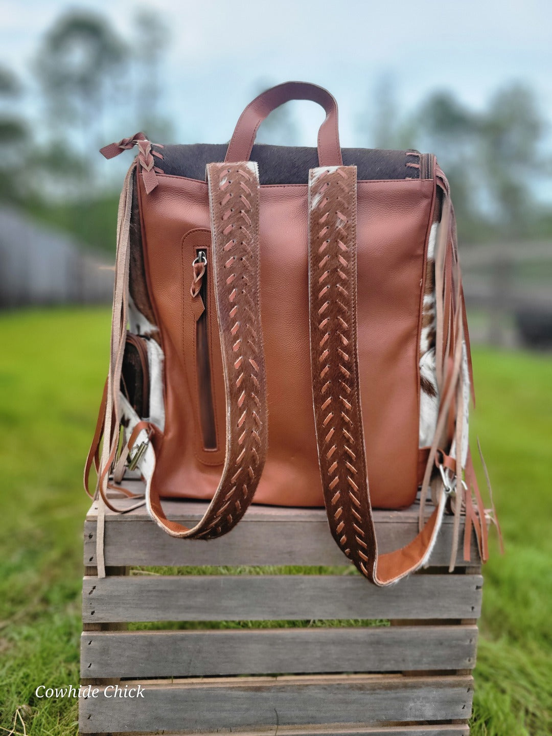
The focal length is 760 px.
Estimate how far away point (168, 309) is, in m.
0.89
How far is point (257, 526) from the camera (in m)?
0.89
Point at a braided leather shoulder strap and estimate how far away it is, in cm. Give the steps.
Location: (346, 381)
Edges: (317, 169), (373, 581)
Apparent span = √((373 − 317)² + (581 − 169)²) = 416 px
Actual span ≈ 45.1 cm
Distance = focal length × actual span ÷ apparent span = 760 × 45.1 ÷ 416 = 82.4 cm
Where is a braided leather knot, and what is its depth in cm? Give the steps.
Location: (142, 157)
Edges: (118, 141), (162, 173)
Apparent span = √((162 − 118)² + (173 − 141)²) = 54 px
Actual span ≈ 6.1 cm
Distance = focal length × actual span ÷ apparent span = 760 × 6.1 ÷ 54 = 85.9 cm
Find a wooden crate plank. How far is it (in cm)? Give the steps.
Location: (277, 598)
Edges: (83, 598), (480, 598)
Apparent span = 480 − 83 = 397 px
Actual span ≈ 46.1 cm
Distance = focal length × actual span ÷ apparent span = 760 × 46.1 ÷ 397 = 88.3 cm
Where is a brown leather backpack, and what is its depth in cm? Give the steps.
Location: (291, 336)
Edges: (236, 125), (376, 582)
Apparent span = √((376 − 236)² + (582 − 125)²) = 478 px
Actual span ≈ 54.4 cm
Distance = focal length × actual span ÷ apparent span = 760 × 54.4 ÷ 478 = 86.5 cm
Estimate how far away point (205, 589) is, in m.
0.88
